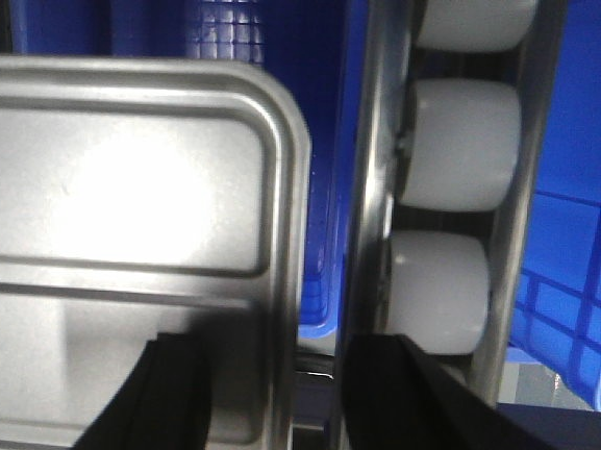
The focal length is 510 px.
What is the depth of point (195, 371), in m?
0.097
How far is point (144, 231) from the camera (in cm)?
12.3
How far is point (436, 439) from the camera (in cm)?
7.9
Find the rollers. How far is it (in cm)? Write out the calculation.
Position in the image: (444, 292)
Opposite edges: (390, 290), (488, 295)
Apparent size = √((488 - 390)² + (295 - 290)²) = 98 px
True size ≈ 2.3 cm
Distance from the camera = focal length · true size / apparent size = 510 · 2.3 / 98 = 12.0 cm
